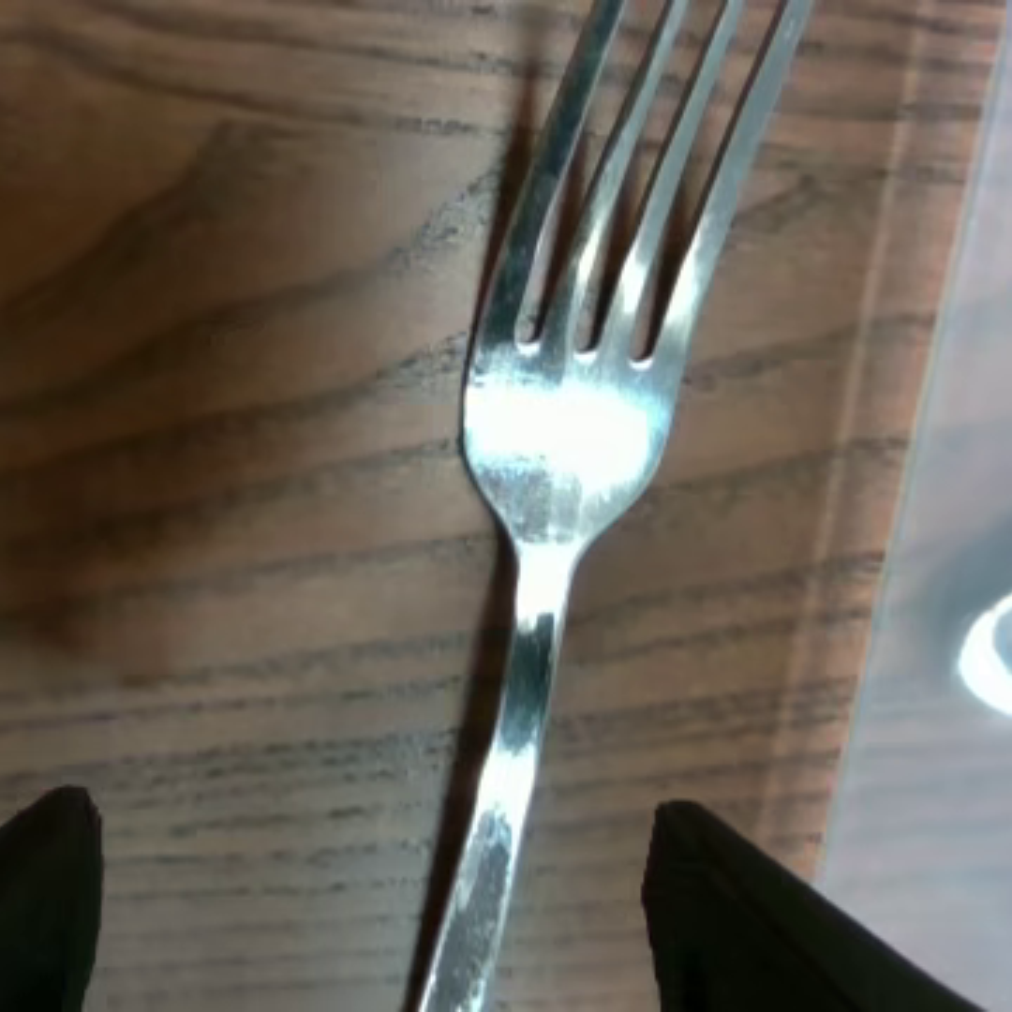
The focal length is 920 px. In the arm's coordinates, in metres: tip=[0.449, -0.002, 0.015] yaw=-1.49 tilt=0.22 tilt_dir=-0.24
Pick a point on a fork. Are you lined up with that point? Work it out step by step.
Fork: at (566, 397)
Where the gripper would land: (360, 731)
Offset right in the picture: about 0.023 m
Offset up in the picture: about 0.042 m
Picture right, in the arm's axes = (cos(yaw), sin(yaw)) = (cos(-1.49), sin(-1.49)) = (0.081, -0.997)
Picture up, in the arm's axes = (-sin(yaw), cos(yaw)) = (0.997, 0.081)
Move = offset right * picture right + offset up * picture up = 0.023 * (0.081, -0.997) + 0.042 * (0.997, 0.081) = (0.044, -0.020) m
New position = tip + move = (0.449, -0.002) + (0.044, -0.020) = (0.493, -0.022) m
Distance to move = sqrt(0.044^2 + (-0.020)^2) = 0.048 m
Lined up (within 0.02 m)? 0.048 >= 0.02, so no
